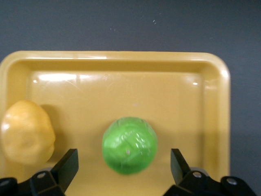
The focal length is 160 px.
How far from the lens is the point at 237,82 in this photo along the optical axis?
254 mm

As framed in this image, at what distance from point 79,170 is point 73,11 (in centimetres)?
26.0

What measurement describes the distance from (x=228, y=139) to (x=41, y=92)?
11.51 inches

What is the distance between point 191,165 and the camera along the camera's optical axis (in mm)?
250

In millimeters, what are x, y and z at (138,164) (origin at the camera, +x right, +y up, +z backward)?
(8, -78, -188)

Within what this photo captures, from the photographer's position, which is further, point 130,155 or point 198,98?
point 198,98

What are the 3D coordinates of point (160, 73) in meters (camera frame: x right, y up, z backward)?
(0.046, 0.041, -0.253)

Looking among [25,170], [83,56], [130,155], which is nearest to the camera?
[130,155]

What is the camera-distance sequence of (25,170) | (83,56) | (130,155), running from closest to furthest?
(130,155) → (83,56) → (25,170)

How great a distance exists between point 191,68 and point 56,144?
0.803 feet

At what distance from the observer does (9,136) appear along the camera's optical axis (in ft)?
0.617

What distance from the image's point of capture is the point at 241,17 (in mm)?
256

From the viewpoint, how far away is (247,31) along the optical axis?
10.04 inches

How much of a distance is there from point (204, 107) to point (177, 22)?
0.473ft

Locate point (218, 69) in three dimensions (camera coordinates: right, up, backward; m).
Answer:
(0.124, 0.042, -0.224)

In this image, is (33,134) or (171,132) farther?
(171,132)

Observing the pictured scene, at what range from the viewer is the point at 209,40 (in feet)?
0.837

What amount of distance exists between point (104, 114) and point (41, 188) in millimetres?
164

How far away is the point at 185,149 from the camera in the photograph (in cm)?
25.1

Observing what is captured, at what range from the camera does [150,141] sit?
196mm

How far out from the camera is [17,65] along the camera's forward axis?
22.6cm

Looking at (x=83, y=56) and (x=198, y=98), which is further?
(x=198, y=98)

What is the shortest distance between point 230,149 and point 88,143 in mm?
229
